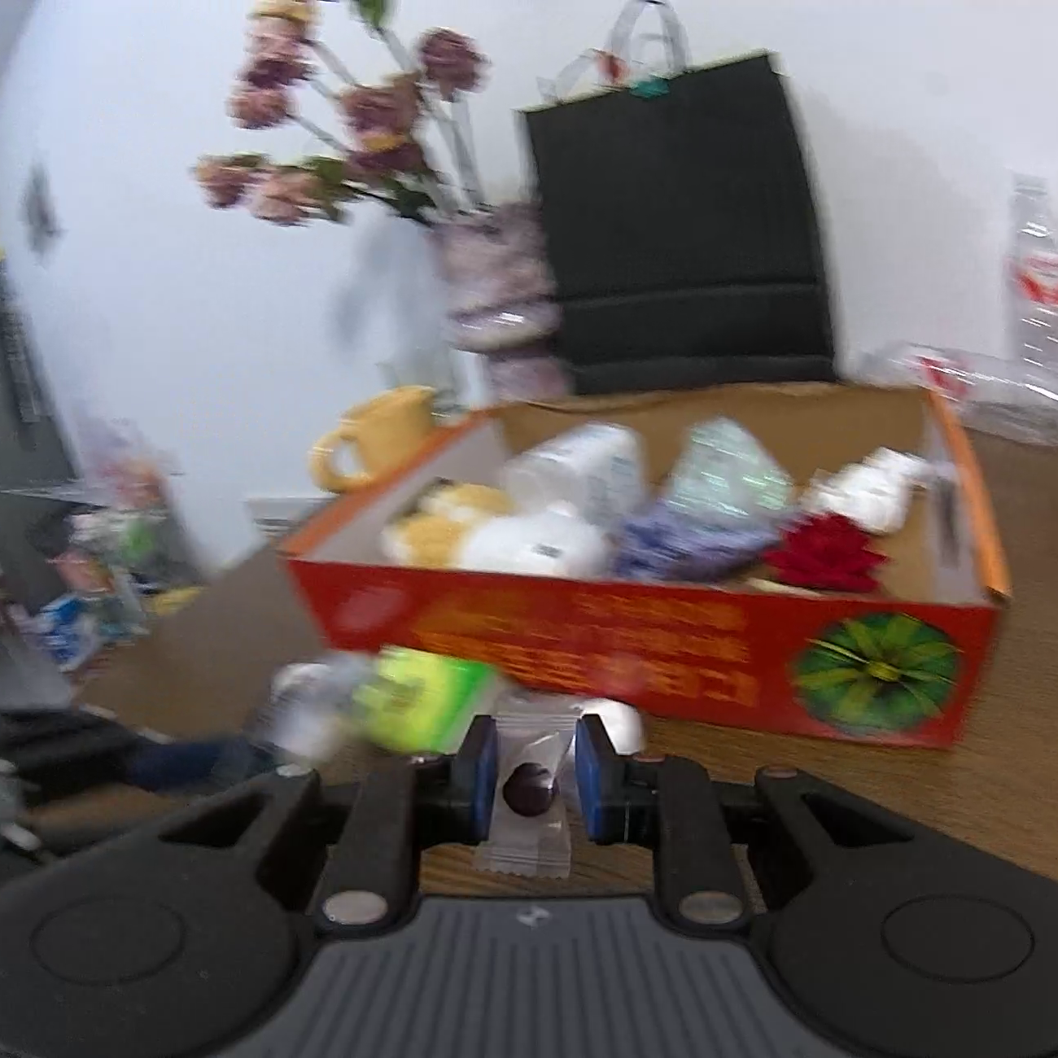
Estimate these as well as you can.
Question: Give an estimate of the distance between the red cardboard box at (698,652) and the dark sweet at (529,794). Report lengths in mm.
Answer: 107 millimeters

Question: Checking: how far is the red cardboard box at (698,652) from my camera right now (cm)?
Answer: 21 centimeters

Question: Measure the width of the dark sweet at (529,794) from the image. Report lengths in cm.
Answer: 1 centimeter

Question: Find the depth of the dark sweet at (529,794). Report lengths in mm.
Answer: 125 millimeters

